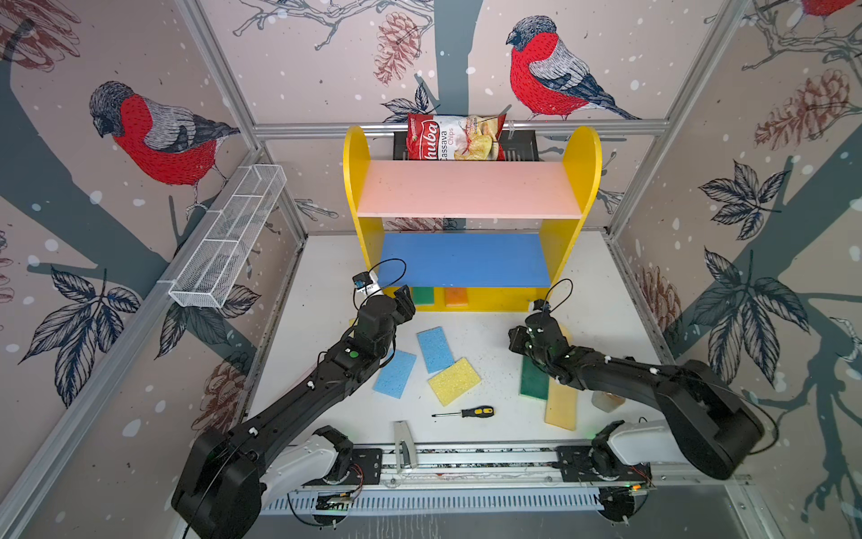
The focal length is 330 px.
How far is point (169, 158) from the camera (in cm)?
69.4
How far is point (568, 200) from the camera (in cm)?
75.1
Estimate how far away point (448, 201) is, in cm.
73.3
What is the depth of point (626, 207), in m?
1.168
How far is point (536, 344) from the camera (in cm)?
72.4
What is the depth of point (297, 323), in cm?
99.2
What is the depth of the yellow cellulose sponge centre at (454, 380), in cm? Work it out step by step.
Physical span: about 12.0 cm
Opposite edges: (435, 393), (473, 368)
Apparent span = sqrt((473 - 435)^2 + (393 - 368)^2) = 45 px
Distance = focal length * physical span / apparent span = 330 * 12.0 / 45 = 88.0 cm
